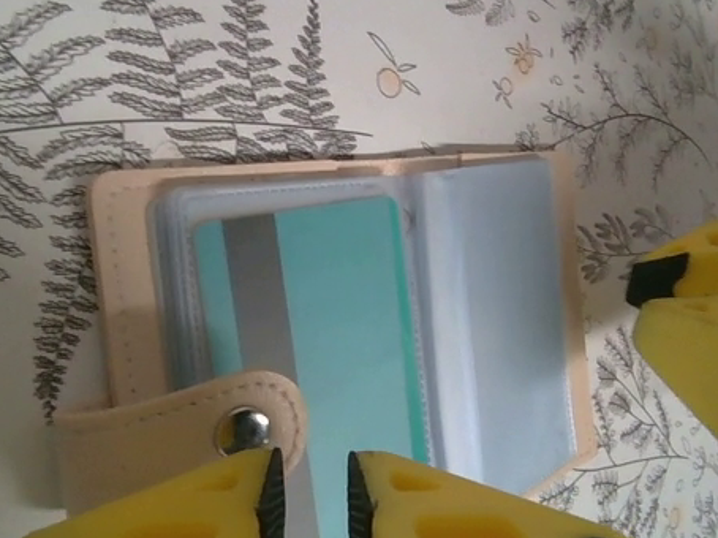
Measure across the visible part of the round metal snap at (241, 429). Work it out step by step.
Physical span: about 1.1 cm
Opposite edges: (215, 435), (269, 423)
Span in the image = sqrt((269 - 215)^2 + (435 - 423)^2) = 55 px
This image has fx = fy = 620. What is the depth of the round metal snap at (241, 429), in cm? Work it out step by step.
Depth = focal length * physical span / span in the image = 620 * 1.1 / 55 = 12.4 cm
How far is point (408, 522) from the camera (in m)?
0.07
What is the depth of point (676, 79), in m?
0.27
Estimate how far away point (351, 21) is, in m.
0.16
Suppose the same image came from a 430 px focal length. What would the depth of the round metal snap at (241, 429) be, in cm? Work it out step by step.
Depth = focal length * physical span / span in the image = 430 * 1.1 / 55 = 8.6 cm
